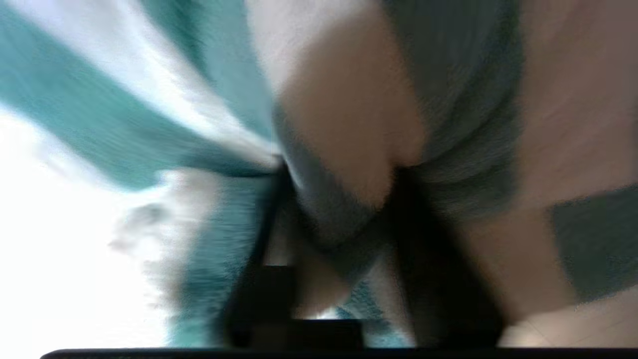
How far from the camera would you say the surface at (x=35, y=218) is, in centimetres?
14.7
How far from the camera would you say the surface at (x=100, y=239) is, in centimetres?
15.0
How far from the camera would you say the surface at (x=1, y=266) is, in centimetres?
15.9
